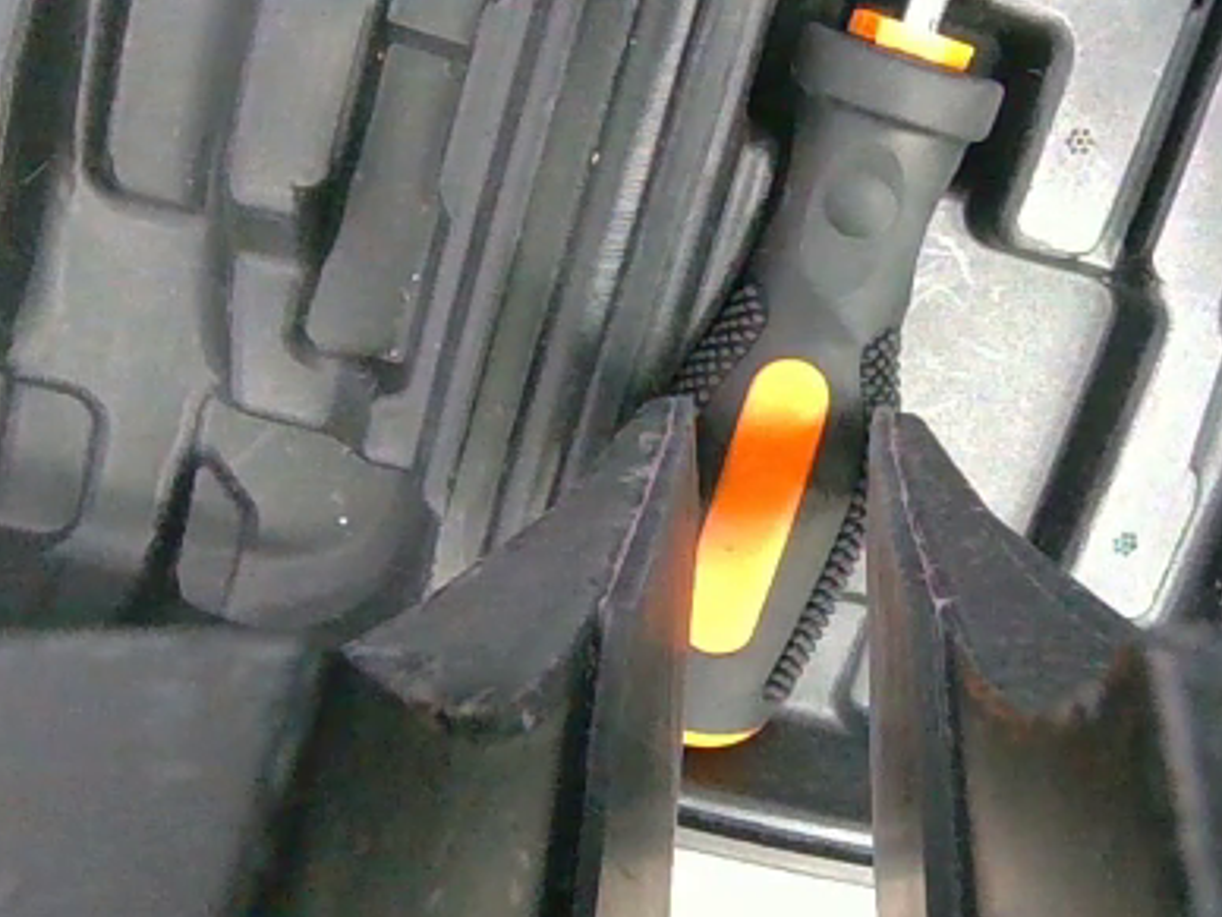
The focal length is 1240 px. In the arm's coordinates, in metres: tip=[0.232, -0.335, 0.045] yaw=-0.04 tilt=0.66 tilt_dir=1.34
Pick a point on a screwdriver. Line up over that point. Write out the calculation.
Screwdriver: pixel (792, 373)
Where the gripper would land: (771, 433)
Gap right in the image ~ 0.002 m
Gap up in the image ~ 0.008 m
Image right, in the arm's axes = (cos(yaw), sin(yaw)) = (cos(-0.04), sin(-0.04)) = (0.999, -0.040)
Image up, in the arm's axes = (-sin(yaw), cos(yaw)) = (0.040, 0.999)
Move = gap right * image right + gap up * image up = 0.002 * (0.999, -0.040) + 0.008 * (0.040, 0.999) = (0.002, 0.008) m
Target = tip + move = (0.232, -0.335) + (0.002, 0.008) = (0.234, -0.327) m
Distance to move = sqrt(0.002**2 + 0.008**2) = 0.008 m
Lined up before the move (within 0.02 m)? 0.008 < 0.02, so yes
